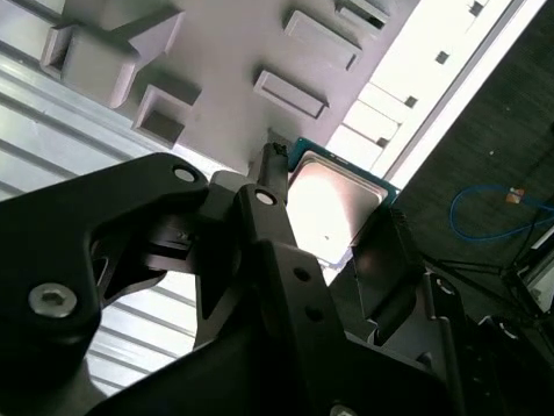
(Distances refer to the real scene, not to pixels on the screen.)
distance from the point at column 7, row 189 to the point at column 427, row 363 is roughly 43 cm
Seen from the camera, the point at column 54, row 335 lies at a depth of 6 cm.
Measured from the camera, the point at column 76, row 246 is 8 cm away.
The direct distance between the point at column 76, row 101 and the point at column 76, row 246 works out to 34 cm.
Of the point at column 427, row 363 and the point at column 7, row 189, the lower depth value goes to the point at column 427, row 363.
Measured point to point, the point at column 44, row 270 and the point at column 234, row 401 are 3 cm apart.
